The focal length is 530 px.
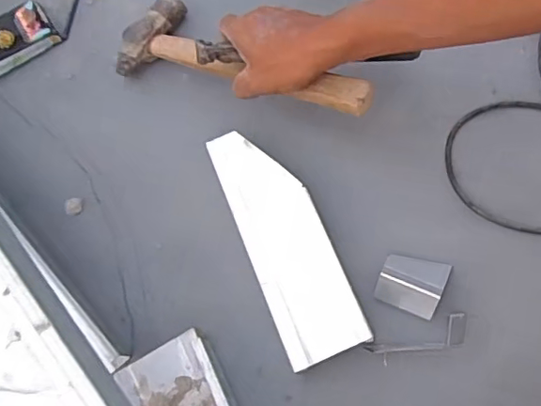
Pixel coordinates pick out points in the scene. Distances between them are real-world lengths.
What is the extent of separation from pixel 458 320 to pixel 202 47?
35.4 centimetres

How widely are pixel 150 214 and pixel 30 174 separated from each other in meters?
0.138

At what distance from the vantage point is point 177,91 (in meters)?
0.630

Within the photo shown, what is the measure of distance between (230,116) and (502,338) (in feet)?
1.211

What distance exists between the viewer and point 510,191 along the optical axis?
0.516 meters

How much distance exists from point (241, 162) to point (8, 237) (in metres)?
0.219

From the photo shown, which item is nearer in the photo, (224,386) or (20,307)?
(20,307)

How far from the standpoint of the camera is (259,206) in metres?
0.540

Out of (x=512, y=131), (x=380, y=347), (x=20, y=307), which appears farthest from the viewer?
(x=512, y=131)

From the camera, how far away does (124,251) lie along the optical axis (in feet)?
1.910

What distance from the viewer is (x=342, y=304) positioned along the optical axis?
48.5 cm

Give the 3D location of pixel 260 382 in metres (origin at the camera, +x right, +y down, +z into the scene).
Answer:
(-0.006, 0.157, 0.485)

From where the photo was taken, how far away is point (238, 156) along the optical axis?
56.0 cm

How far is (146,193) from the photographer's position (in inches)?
23.81

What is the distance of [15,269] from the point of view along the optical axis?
388mm

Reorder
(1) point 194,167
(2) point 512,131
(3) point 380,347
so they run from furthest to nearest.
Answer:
(1) point 194,167 → (2) point 512,131 → (3) point 380,347

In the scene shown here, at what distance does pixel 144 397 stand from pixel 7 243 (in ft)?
0.588

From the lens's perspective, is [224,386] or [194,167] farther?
[194,167]

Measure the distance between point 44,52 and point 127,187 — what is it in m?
0.204

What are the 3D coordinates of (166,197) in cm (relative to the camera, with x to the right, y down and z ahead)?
(-10.7, -0.6, 60.2)

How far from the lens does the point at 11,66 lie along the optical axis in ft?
2.190

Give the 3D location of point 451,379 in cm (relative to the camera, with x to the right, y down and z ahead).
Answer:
(16.7, 16.3, 48.0)
